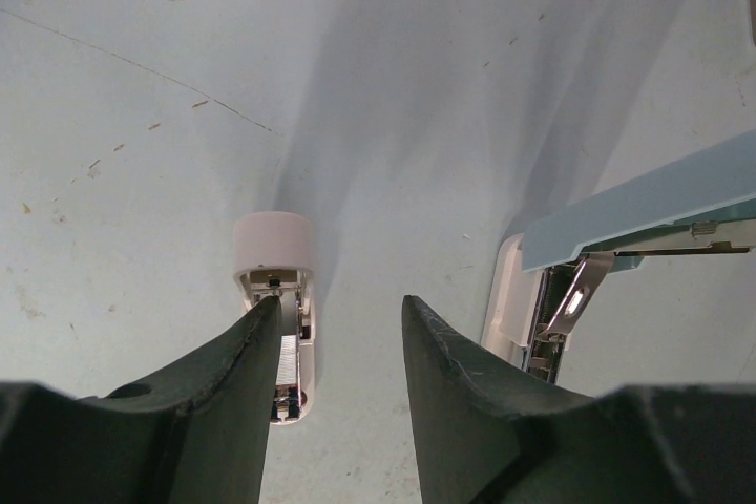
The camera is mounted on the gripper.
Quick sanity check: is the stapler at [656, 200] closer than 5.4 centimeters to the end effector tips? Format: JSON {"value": false}
